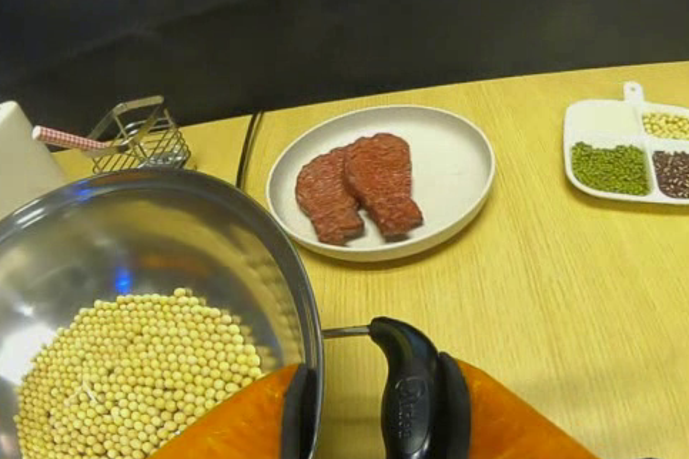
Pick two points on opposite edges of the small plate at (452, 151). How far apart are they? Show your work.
Actual size ≈ 20.7 cm
Opposite edges: (267, 183), (490, 183)
Size in pixels = 490 − 267 = 223 px
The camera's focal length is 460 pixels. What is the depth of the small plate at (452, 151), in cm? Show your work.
Distance from the camera = focal length × actual size ÷ size in pixels = 460 × 20.7 ÷ 223 = 42.7 cm
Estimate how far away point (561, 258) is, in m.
0.329
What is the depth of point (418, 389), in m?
0.111
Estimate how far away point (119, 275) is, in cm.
24.9
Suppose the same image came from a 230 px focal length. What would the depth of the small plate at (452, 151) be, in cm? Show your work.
Distance from the camera = focal length × actual size ÷ size in pixels = 230 × 20.7 ÷ 223 = 21.3 cm
